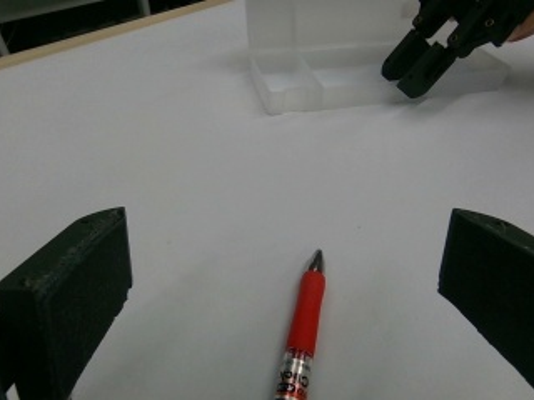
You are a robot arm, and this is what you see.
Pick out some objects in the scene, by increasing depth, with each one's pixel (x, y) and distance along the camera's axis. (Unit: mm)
1. red pen: [294, 374]; 141 mm
2. clear plastic box: [306, 55]; 347 mm

